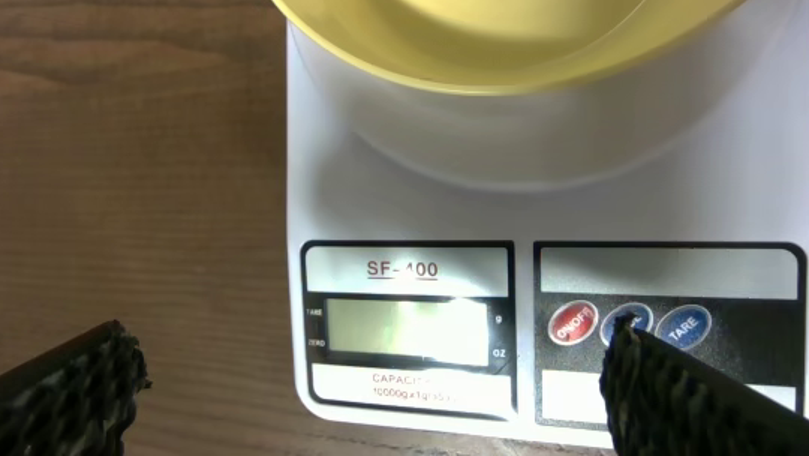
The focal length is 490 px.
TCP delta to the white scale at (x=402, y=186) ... 0.4 inches to the right / 0.2 inches up / 2.6 inches forward
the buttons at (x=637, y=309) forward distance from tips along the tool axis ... 1.5 inches
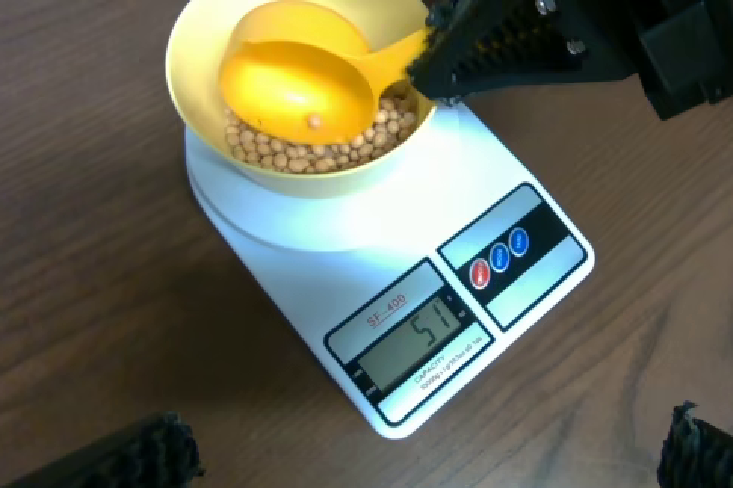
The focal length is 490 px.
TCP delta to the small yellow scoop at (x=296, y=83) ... 2.1 inches to the left / 2.1 inches up / 5.4 inches forward
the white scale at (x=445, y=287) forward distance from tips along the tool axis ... 6.0 inches
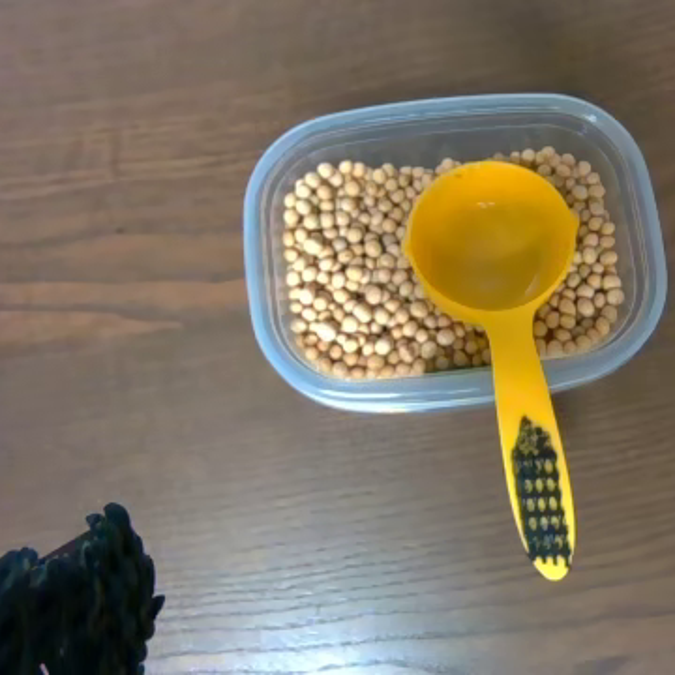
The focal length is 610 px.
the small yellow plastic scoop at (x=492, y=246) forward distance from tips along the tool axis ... 6.8 inches
